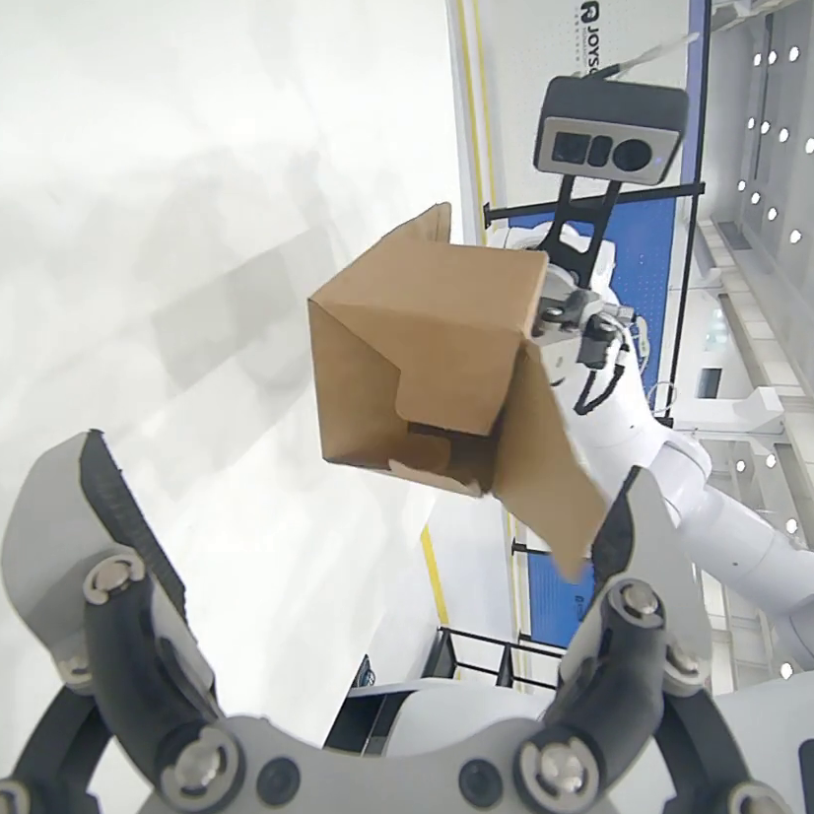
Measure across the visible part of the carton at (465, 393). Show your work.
Real span ≈ 11.0 cm
Opposite edges: (422, 482), (536, 252)
Span in pixels = √((536 - 422)² + (482 - 252)²) = 257 px
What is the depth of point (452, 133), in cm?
59.1
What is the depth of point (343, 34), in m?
0.35
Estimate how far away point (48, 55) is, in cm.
16.7
